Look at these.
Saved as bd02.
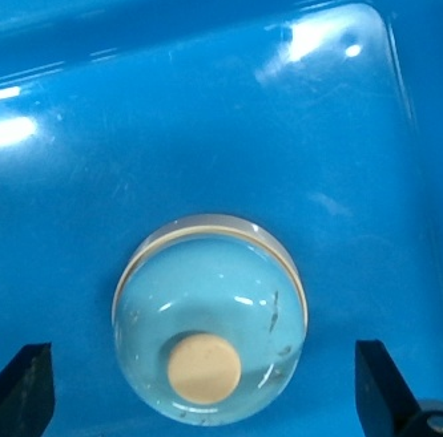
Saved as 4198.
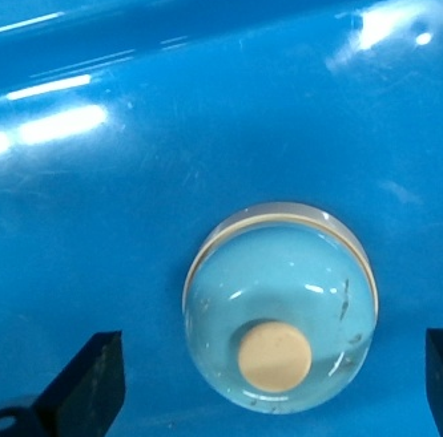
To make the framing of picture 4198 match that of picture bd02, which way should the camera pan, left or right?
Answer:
Right.
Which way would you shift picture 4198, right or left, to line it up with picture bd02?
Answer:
Left.
